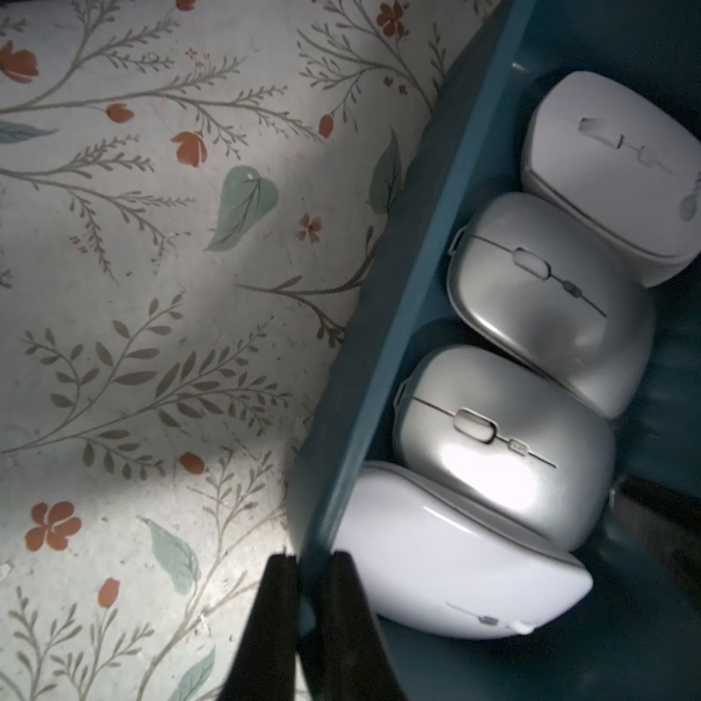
Estimate the gripper-frame move that brings the fingertips to the mouse at pixel x=544, y=290. Answer in a sentence. In the end effector's own frame, reaching the mouse at pixel x=544, y=290 takes a move of 0.081 metres right, 0.045 metres up and 0.065 metres forward.
